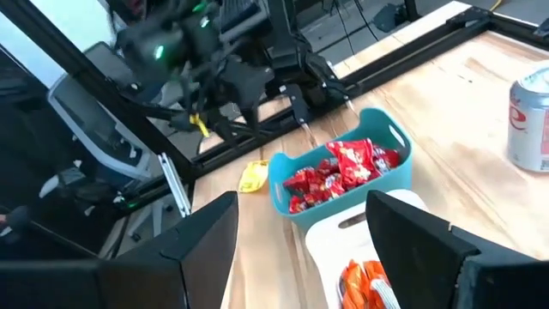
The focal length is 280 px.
Please say whether the white tray at [336, 245] lies to the right of the robot's hand. True or false? true
Do you know how far the fingertips are from the translucent teal plastic tray at [378, 128]? Measure in m. 0.375
how far do I still have to push forward to be even with the white tray at [336, 245]
Measure in m. 0.201
